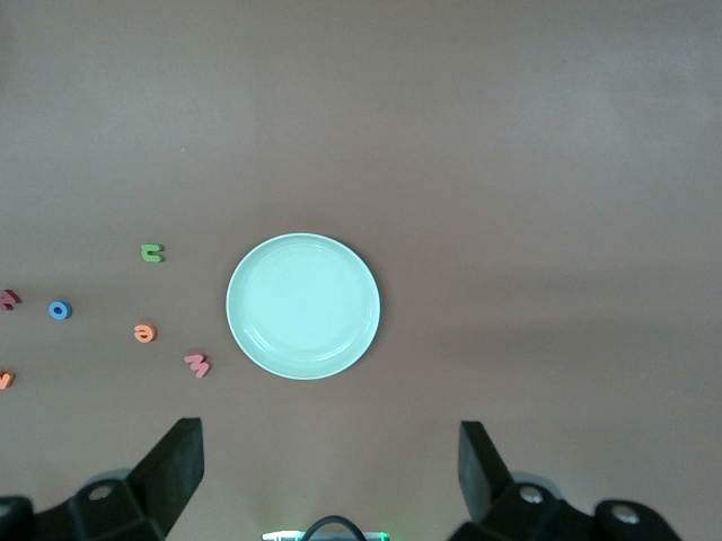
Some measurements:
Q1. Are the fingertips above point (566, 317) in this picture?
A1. No.

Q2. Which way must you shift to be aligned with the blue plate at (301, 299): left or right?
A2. The blue plate at (301, 299)? left.

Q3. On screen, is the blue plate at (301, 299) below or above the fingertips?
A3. The blue plate at (301, 299) appears above the fingertips in the 2D image.

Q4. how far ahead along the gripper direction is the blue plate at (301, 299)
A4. Around 16.6 in to go.

